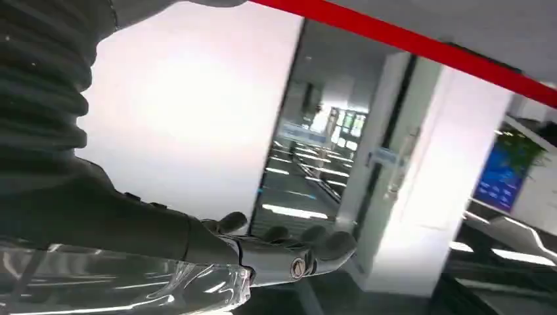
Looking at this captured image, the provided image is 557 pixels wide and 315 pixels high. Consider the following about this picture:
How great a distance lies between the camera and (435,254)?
124.57 inches

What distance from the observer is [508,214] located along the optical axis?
654.0 cm

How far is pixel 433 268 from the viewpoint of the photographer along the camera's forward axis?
3.196 meters

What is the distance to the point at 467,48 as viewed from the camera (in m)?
2.816
